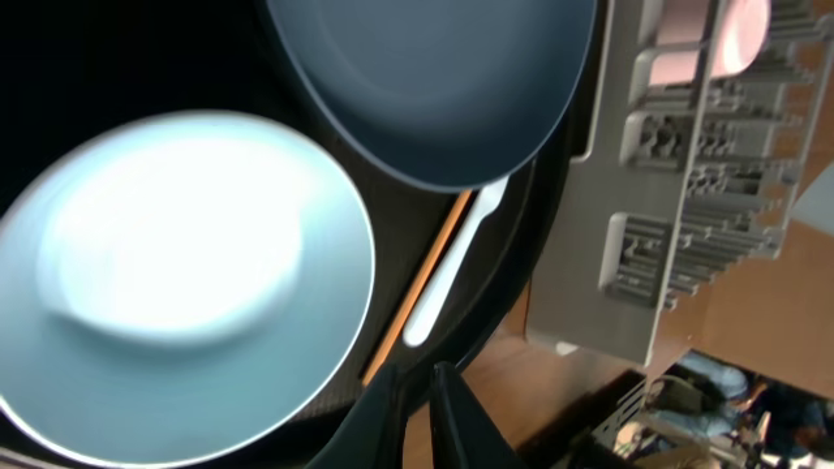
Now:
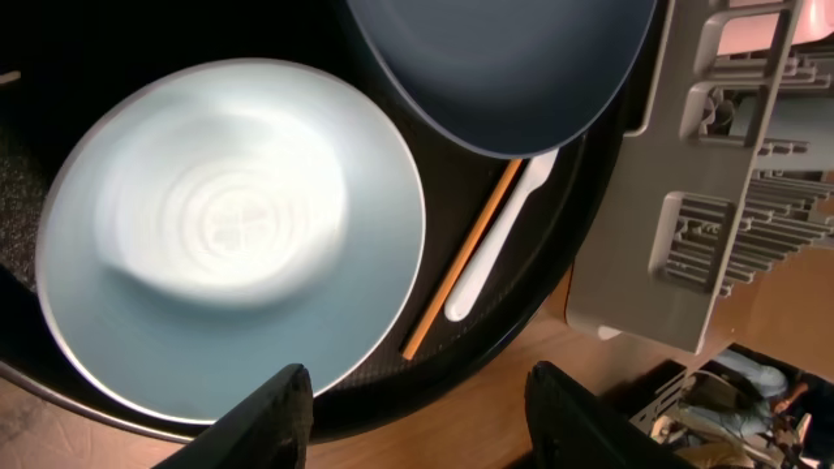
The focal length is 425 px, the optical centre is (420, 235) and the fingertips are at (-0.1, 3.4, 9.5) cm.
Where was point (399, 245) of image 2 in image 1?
[349, 280]
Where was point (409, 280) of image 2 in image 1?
[361, 313]
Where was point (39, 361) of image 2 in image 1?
out of view
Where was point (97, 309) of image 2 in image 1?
[40, 359]
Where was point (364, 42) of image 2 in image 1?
[301, 83]
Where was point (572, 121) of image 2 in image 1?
[516, 152]
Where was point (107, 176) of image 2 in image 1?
[46, 228]
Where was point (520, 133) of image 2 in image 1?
[466, 165]
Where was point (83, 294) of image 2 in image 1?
[25, 344]
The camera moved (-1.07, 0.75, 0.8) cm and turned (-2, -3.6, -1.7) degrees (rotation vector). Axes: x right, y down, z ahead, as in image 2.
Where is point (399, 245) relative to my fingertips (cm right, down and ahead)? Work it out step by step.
Same point in image 1: (349, 280)
Lens distortion: small
With the camera's turn undone = (349, 280) rotated by (2, 3.6, 1.7) degrees = (375, 263)
Shift in x = 375 - 399 = -24 px
Pixels from centre = 375 - 420 = -45 px
Depth = (focal length * move right - pixels from centre * move ahead) / shift = (425 * (-1.07) - (-45) * 0.8) / (-24) = (-454.75 - (-36)) / (-24) = -418.75 / (-24) = 17.4 cm
Right of the camera = (x - centre x) * depth / focal length = (399 - 420) * 17.4 / 425 = -0.9 cm
Down from the camera = (y - centre y) * depth / focal length = (245 - 235) * 17.4 / 425 = 0.4 cm
From the fingertips = (right, down, depth) - fingertips = (-0.9, 0.4, 17.4) - (-0.1, 3.4, 9.5) = (-0.8, -3.0, 7.9) cm
Is that point where the fingertips would close? no
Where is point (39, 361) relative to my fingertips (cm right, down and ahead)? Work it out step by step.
Same point in image 1: out of view, so can't triangulate
Depth by eye: about 13.2 cm
Right of the camera: about -12.0 cm
Down from the camera: about 4.0 cm
From the fingertips = (right, down, depth) - fingertips = (-12.0, 4.0, 13.2) - (-0.1, 3.4, 9.5) = (-11.9, 0.6, 3.7) cm
Is that point where the fingertips would close? no
